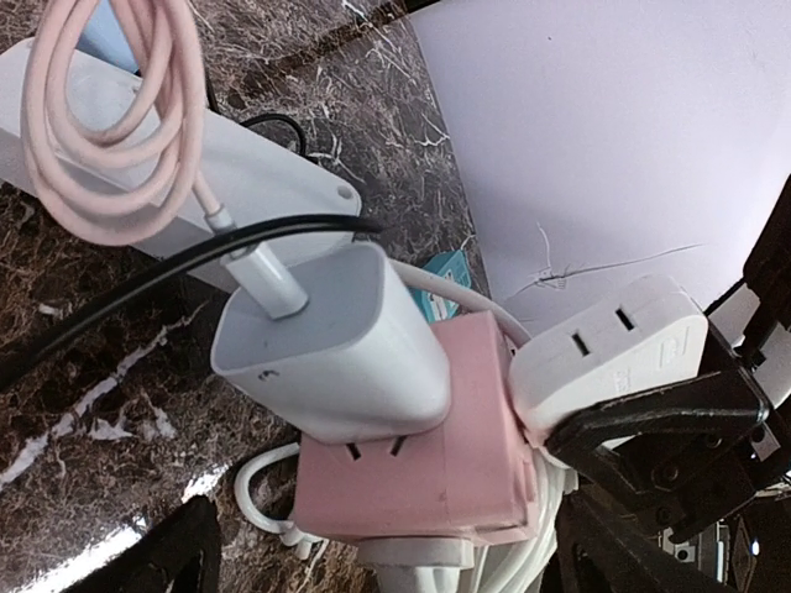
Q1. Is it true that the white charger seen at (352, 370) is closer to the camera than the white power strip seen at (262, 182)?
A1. Yes

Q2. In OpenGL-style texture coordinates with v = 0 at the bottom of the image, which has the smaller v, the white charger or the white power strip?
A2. The white charger

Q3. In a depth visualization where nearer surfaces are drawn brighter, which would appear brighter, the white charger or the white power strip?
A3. The white charger

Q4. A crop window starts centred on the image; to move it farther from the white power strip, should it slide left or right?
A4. Right

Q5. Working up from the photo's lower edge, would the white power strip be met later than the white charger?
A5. Yes

